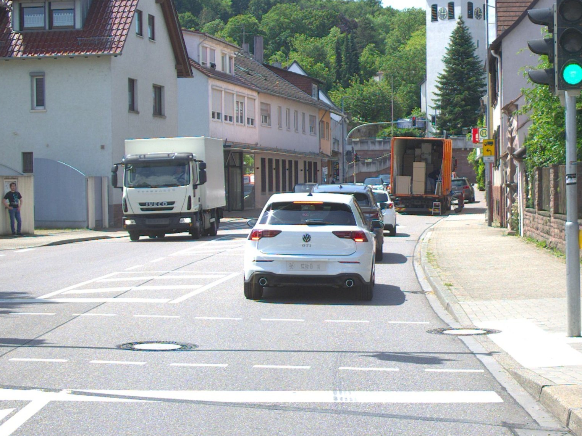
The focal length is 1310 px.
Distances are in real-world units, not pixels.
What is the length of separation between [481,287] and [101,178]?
3207cm

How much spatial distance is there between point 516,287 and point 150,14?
3897 cm

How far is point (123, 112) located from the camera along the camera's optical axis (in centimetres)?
5160

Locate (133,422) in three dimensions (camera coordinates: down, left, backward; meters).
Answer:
(1.31, 1.02, -8.45)

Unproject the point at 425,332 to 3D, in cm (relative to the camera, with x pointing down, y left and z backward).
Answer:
(120, -142, -1377)

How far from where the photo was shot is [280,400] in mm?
9349

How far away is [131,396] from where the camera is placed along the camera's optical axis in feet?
31.2

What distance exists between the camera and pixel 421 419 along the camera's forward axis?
8.66 meters

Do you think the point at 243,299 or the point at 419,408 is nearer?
the point at 419,408

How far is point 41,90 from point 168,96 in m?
7.28

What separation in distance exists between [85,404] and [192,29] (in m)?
50.7

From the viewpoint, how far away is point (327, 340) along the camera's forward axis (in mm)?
13068

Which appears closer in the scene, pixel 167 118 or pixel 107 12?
pixel 107 12

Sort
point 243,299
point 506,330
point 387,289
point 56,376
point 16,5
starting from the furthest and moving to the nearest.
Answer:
1. point 16,5
2. point 387,289
3. point 243,299
4. point 506,330
5. point 56,376

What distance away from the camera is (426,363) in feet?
37.0

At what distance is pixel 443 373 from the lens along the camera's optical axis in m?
10.7

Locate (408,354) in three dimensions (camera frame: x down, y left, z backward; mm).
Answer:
(1238, -1071, -11901)

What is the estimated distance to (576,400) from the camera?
8750mm

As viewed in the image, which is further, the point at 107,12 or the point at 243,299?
the point at 107,12

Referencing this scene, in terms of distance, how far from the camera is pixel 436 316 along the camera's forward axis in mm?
15532

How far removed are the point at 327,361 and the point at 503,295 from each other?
6.52 metres

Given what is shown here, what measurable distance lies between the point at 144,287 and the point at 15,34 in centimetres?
3569

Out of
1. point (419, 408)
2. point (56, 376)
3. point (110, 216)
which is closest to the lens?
point (419, 408)
